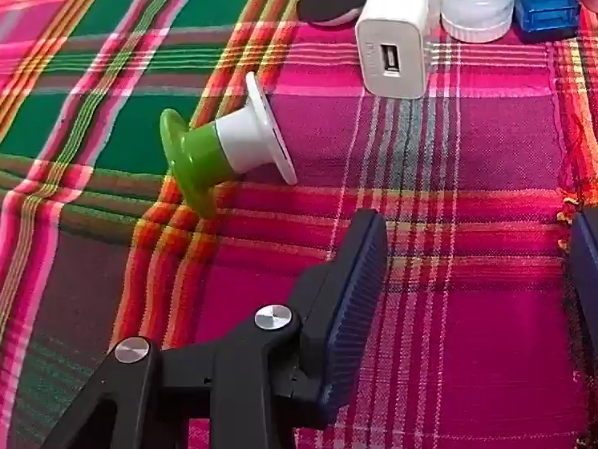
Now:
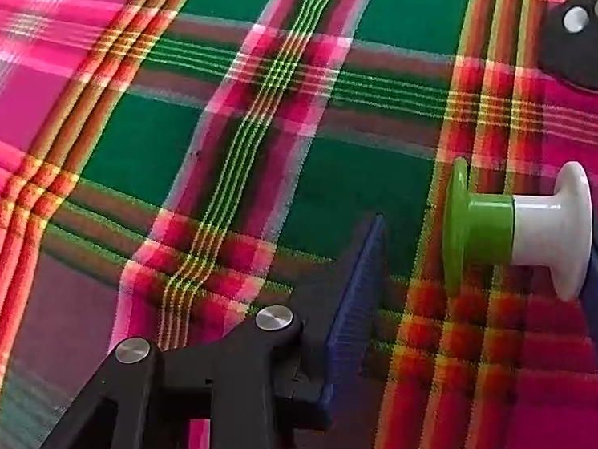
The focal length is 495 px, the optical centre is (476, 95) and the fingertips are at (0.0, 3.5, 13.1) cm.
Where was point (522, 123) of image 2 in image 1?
[270, 59]
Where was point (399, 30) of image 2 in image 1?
[203, 15]
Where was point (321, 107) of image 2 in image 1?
[138, 76]
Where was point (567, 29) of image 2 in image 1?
out of view
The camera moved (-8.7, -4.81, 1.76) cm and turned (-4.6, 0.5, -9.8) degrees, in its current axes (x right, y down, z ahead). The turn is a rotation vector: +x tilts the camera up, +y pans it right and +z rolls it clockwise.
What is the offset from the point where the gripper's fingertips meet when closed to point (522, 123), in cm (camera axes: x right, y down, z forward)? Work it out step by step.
In image 1: (270, 59)
Lens distortion: noticeable, but triangulation still works here
Corrected for the turn = (270, 59) rotated by (4.6, -0.5, 9.8) degrees = (275, -17)
Shift in x = 275 - 522 = -247 px
Pixels from centre = 275 - 476 = -201 px
Depth = (focal length * move right - pixels from centre * move ahead) / shift = (495 * (-8.7) - (-201) * 1.76) / (-247) = (-4306.5 - (-353.76)) / (-247) = -3952.74 / (-247) = 16.0 cm
Right of the camera = (x - centre x) * depth / focal length = (522 - 476) * 16.0 / 495 = 1.5 cm
Down from the camera = (y - centre y) * depth / focal length = (123 - 95) * 16.0 / 495 = 0.9 cm
Offset = (right, down, depth) - fingertips = (1.5, 0.9, 16.0) - (0.0, 3.5, 13.1) = (1.5, -2.6, 2.9) cm
Between the fingers? no
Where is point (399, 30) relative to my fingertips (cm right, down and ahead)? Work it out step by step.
In image 1: (203, 15)
Lens distortion: too large to triangulate
Depth by eye ≈ 17.1 cm
Right of the camera = (x - centre x) * depth / focal length = (399 - 476) * 17.1 / 495 = -2.7 cm
Down from the camera = (y - centre y) * depth / focal length = (30 - 95) * 17.1 / 495 = -2.2 cm
Offset = (right, down, depth) - fingertips = (-2.7, -2.2, 17.1) - (0.0, 3.5, 13.1) = (-2.7, -5.7, 4.0) cm
Between the fingers? no
